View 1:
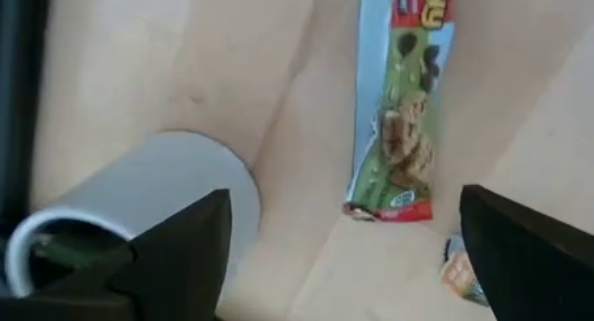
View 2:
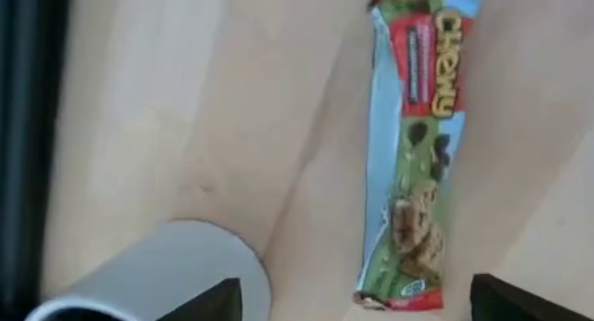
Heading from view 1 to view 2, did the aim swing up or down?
up
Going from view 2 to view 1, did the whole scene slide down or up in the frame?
up
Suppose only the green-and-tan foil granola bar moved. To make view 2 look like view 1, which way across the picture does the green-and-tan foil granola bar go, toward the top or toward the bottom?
toward the top
